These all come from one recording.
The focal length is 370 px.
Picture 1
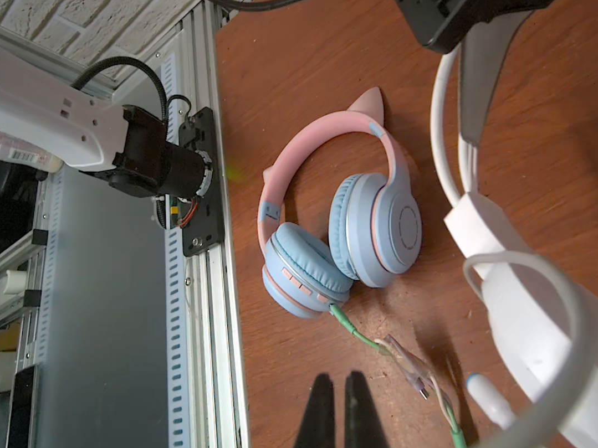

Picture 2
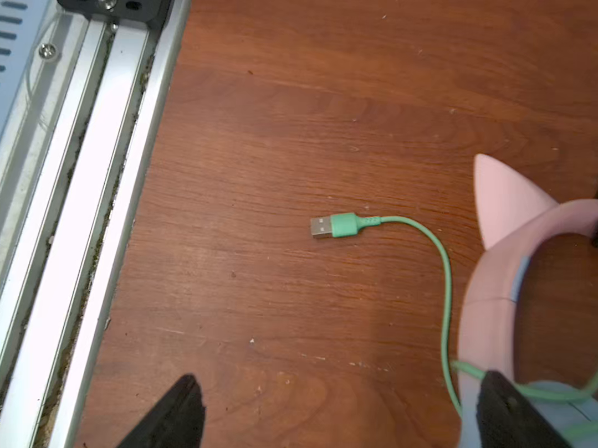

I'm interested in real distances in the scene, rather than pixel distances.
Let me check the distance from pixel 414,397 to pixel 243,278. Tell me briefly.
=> Roughly 12.2 centimetres in a straight line.
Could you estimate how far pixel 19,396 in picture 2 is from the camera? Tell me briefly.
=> Depth: 24.1 centimetres.
